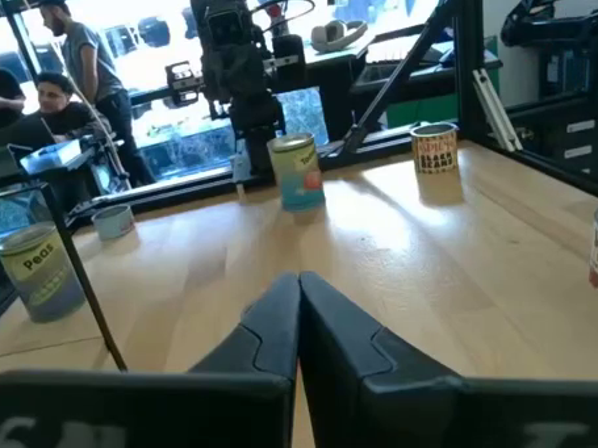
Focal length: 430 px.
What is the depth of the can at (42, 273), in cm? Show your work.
True size ≈ 10.8 cm
Endpoints: (21, 230), (64, 316)
Size in pixels = √((64 - 21)² + (316 - 230)²) = 96 px
Distance = focal length × true size / size in pixels = 430 × 10.8 / 96 = 48.4 cm
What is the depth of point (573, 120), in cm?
75.0
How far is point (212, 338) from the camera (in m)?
0.388
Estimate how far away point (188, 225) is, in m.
0.650
